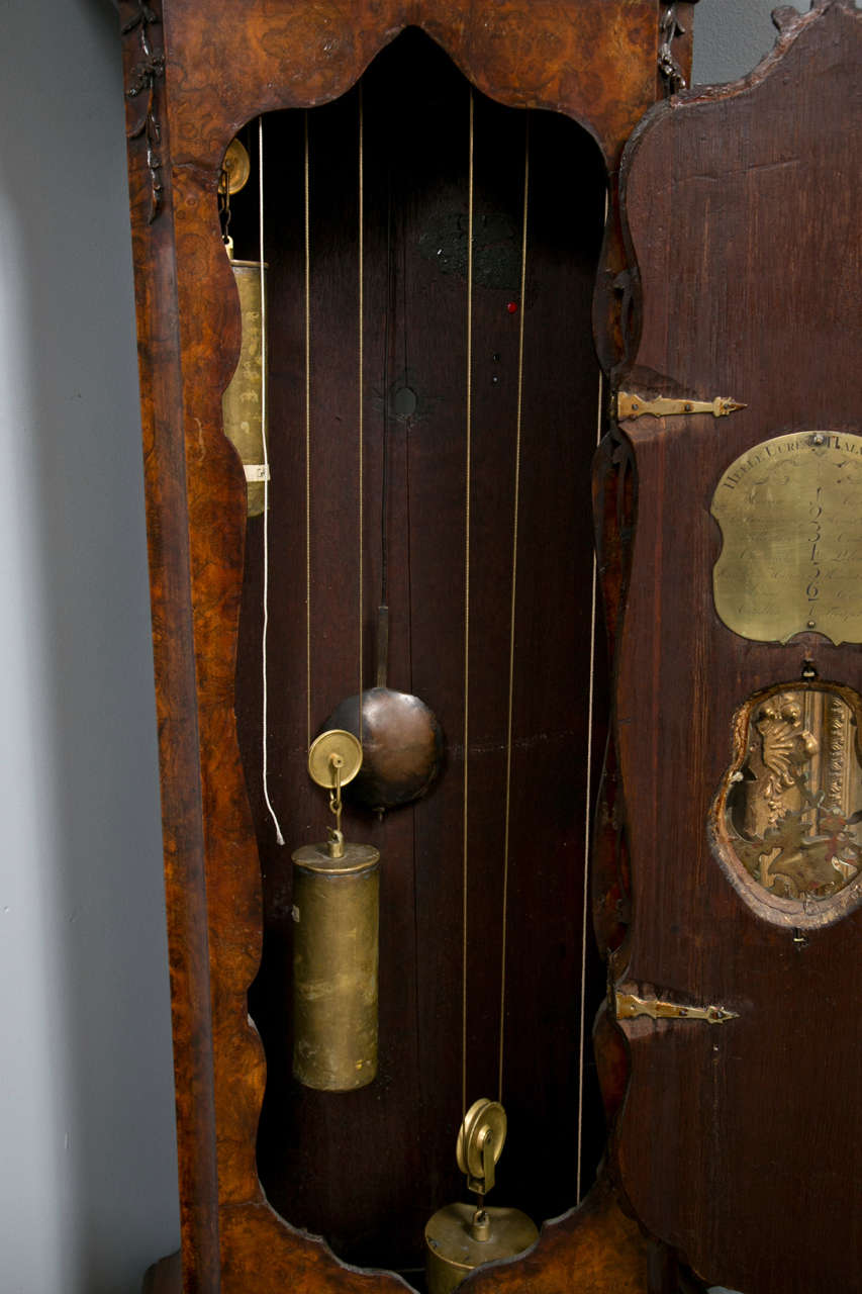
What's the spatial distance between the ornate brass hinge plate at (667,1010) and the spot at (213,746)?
~0.40 m
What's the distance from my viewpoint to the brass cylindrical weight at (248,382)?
That's 1.61 m.
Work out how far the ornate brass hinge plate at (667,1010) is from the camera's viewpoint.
That's 1.50 m.
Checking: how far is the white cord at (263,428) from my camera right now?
I'd estimate 1.63 m.
